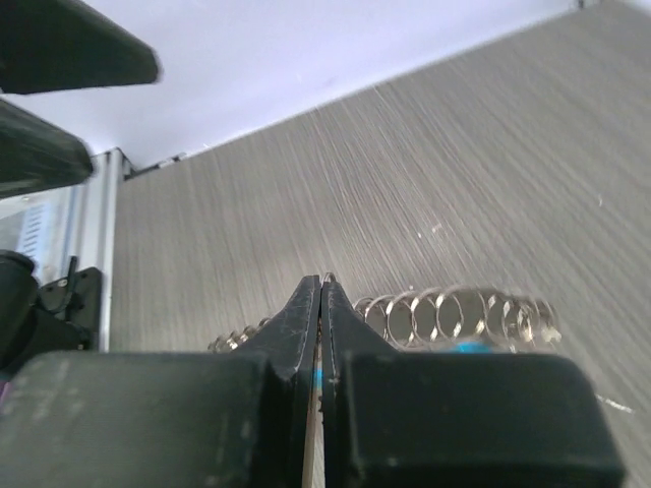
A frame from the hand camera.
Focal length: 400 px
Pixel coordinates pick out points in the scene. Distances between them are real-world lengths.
1. I want to know how far pixel [563, 272] is from pixel [214, 313].
Looks like 30.5cm.
2. I'm trying to figure out if pixel [563, 272] or pixel [127, 27] is closer to the camera. Which?
Pixel [563, 272] sits closer.
3. Is pixel [68, 280] nearer than 60cm to the camera or not? True or false?
true
